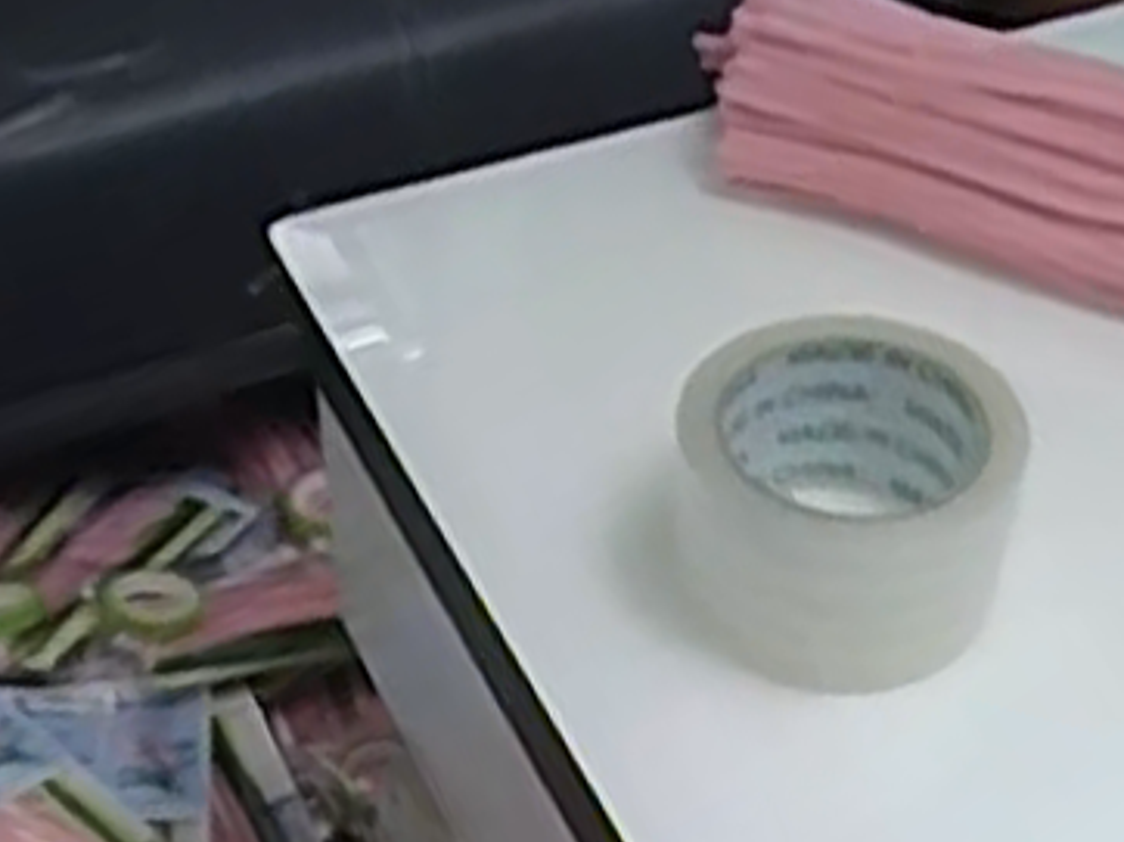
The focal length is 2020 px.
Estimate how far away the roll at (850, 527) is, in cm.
62.1
